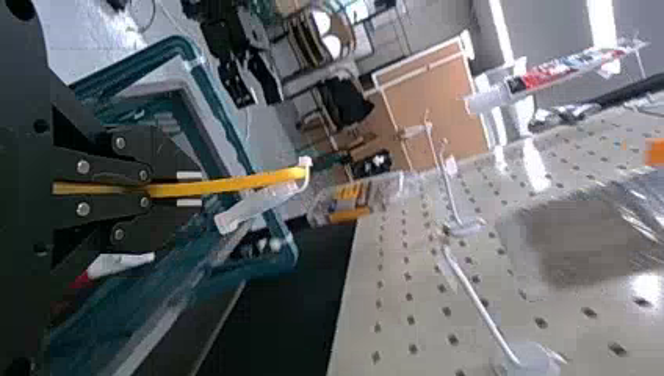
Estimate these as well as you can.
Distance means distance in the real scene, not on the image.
the spot at (620, 207) ↔ the spot at (423, 207) distance: 30.7 cm
camera proximity the spot at (555, 191) vs the spot at (439, 285): the spot at (439, 285)
distant one of the spot at (130, 289), the spot at (520, 262): the spot at (130, 289)
far object the spot at (105, 268) vs the spot at (620, 207): the spot at (105, 268)
distance from camera to the spot at (423, 207): 45.6 cm
